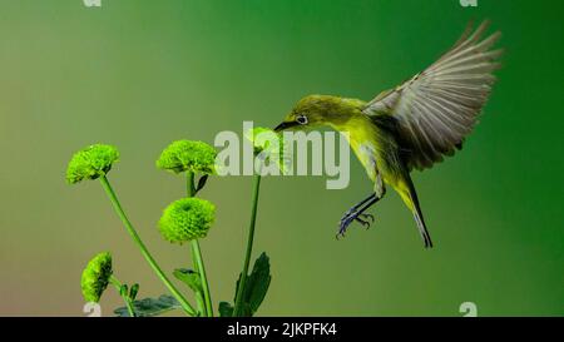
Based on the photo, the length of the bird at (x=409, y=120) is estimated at 115 mm.
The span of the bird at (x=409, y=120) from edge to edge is 78 mm.
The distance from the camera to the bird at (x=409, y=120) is 483 mm.
